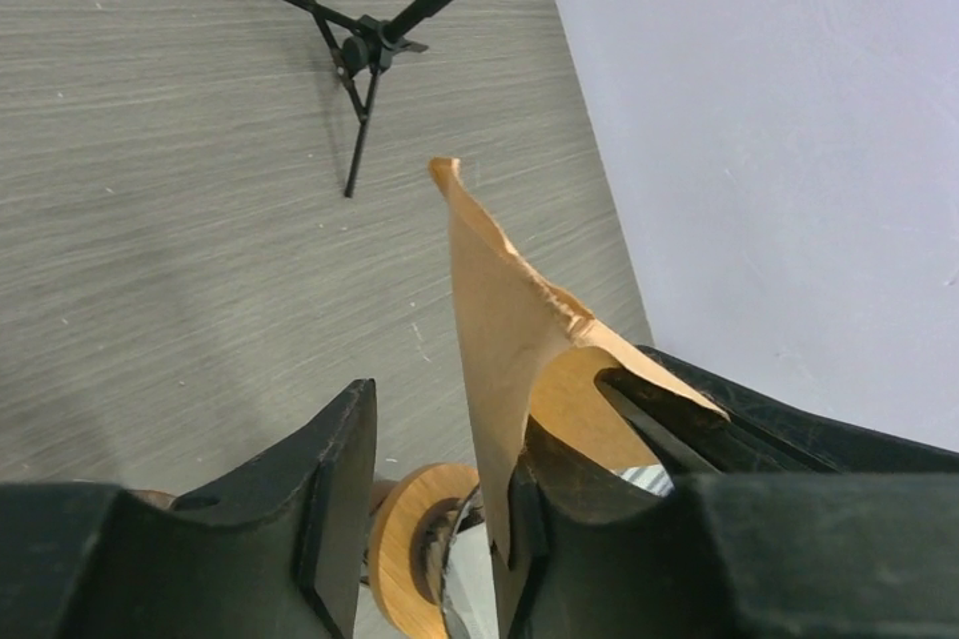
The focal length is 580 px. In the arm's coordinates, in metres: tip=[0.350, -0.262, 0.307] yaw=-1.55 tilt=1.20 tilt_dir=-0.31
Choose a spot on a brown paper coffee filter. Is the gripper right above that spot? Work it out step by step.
Brown paper coffee filter: pixel (497, 306)
Spot straight below the gripper: (142, 423)
Error right in the picture ≈ -0.012 m (as if seen from straight overhead; perspective puts the point's pixel right of the landing spot)
Error up in the picture ≈ 0.014 m
Picture right, in the arm's axes = (cos(yaw), sin(yaw)) = (cos(-1.55), sin(-1.55)) = (0.021, -1.000)
Picture up, in the arm's axes = (-sin(yaw), cos(yaw)) = (1.000, 0.021)
Move = error right · picture right + error up · picture up = -0.012 · (0.021, -1.000) + 0.014 · (1.000, 0.021) = (0.014, 0.012) m
New position = tip + move = (0.350, -0.262) + (0.014, 0.012) = (0.364, -0.250) m
Distance to move = √(0.014² + 0.012²) = 0.018 m
Lined up (within 0.02 m)? 0.018 < 0.02, so yes
